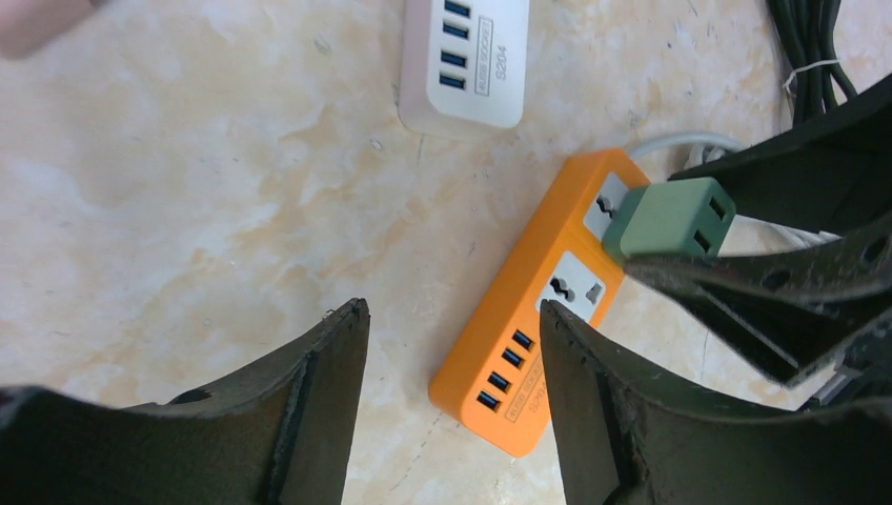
### aim check on the green cube-shaped plug, tolerance 4.7 centimeters
No.

### Distance from the jaw tips to the green cube-shaped plug along the approach axis (centimeters)? Digits only.
5.9

